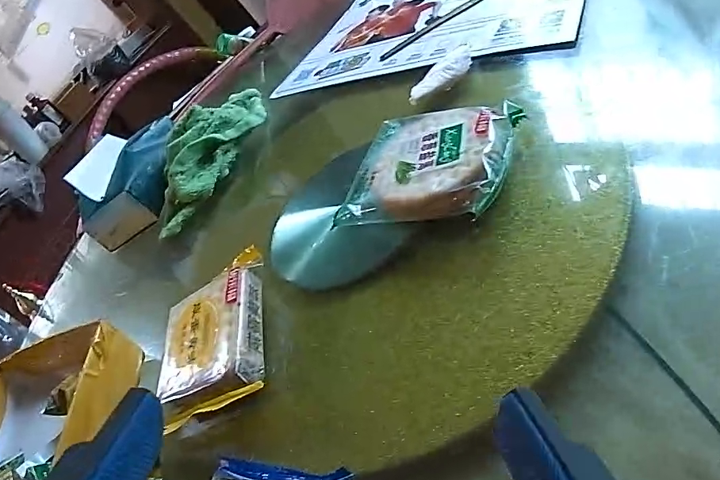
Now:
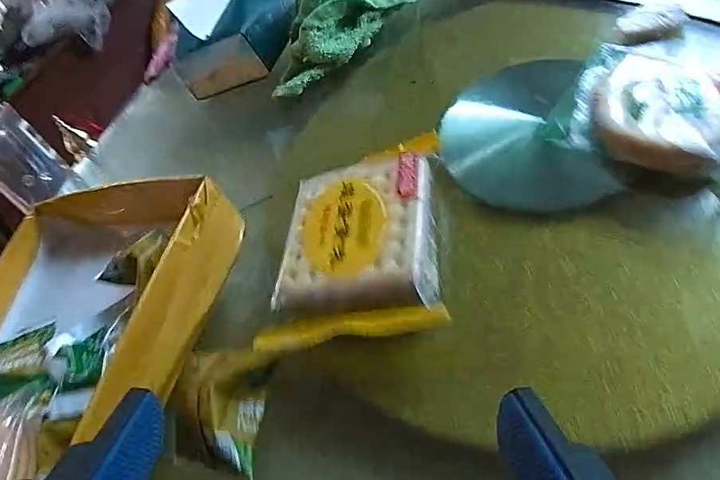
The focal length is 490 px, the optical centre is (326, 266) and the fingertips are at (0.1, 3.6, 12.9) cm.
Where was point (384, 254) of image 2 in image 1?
[218, 352]
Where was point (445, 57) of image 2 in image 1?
[288, 167]
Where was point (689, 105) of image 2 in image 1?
[449, 151]
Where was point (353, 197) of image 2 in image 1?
[199, 313]
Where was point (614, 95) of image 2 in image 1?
[388, 167]
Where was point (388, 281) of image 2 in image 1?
[221, 371]
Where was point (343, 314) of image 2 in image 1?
[199, 403]
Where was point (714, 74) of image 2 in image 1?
[482, 111]
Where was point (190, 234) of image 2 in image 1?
[96, 366]
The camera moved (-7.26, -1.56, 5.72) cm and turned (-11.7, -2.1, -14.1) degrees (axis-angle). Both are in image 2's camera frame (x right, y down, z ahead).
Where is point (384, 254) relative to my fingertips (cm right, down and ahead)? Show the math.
Same point in image 1: (218, 352)
Lens distortion: small
Corrected for the turn = (218, 352) rotated by (11.7, 2.1, 14.1) degrees = (232, 226)
Disparity in x = 232 - 384 = -152 px
Pixels from centre = 232 - 326 = -94 px
Depth = (focal length × move right - pixels from centre × move ahead) / disparity = (490 × (-7.26) - (-94) × 5.72) / (-152) = (-3557.4 - (-537.68)) / (-152) = -3019.72 / (-152) = 19.9 cm
Right of the camera = (x - centre x) × depth / focal length = (384 - 326) × 19.9 / 490 = 2.4 cm
Down from the camera = (y - centre y) × depth / focal length = (254 - 266) × 19.9 / 490 = -0.5 cm
From the fingertips = (right, down, depth) - fingertips = (2.4, -0.5, 19.9) - (0.1, 3.6, 12.9) = (2.3, -4.1, 7.0) cm
Between the fingers? no
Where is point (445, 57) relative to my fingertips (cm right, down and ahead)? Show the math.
Same point in image 1: (288, 167)
Lens distortion: too large to triangulate
Depth ≈ 30.0 cm
Right of the camera ≈ 7.9 cm
Down from the camera ≈ -14.0 cm
From the fingertips = (right, down, depth) - fingertips = (7.9, -14.0, 30.0) - (0.1, 3.6, 12.9) = (7.8, -17.6, 17.1) cm
Between the fingers? no
